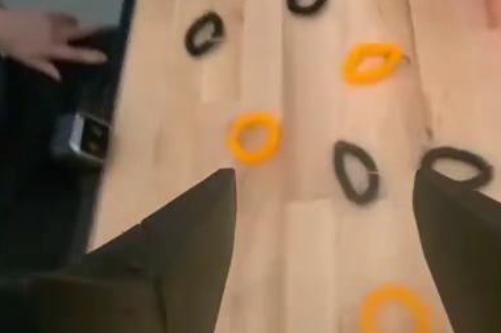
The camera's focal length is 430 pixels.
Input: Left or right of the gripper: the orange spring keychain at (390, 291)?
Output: Going by the photo, right.
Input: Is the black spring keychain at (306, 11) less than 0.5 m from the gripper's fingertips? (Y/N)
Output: Y
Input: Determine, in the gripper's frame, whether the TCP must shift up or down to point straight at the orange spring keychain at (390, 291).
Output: Shift down.
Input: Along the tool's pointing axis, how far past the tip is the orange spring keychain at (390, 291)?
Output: Roughly 174 mm.
